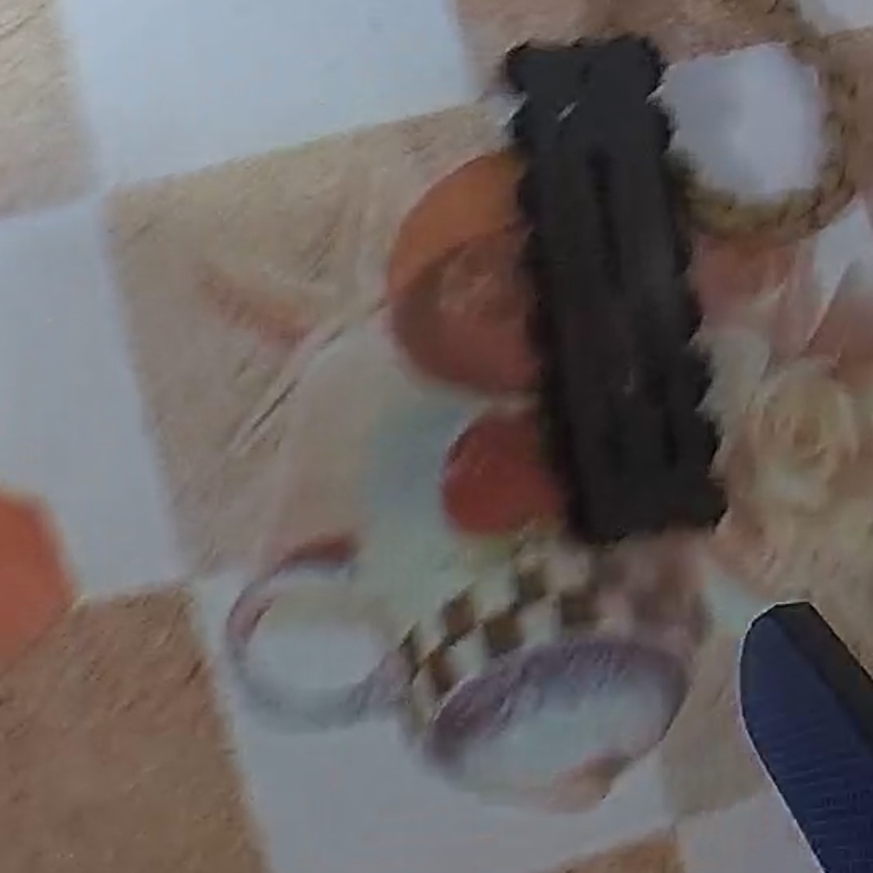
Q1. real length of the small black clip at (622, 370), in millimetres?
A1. 79

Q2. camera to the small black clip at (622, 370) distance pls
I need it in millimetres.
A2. 150

